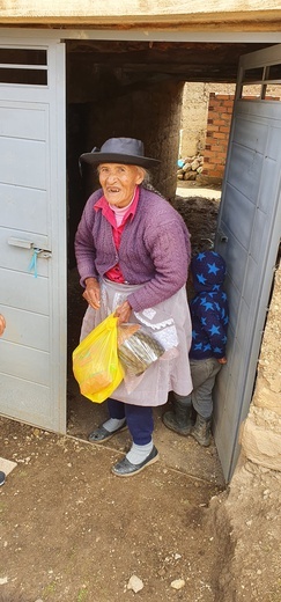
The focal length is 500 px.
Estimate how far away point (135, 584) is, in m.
2.539
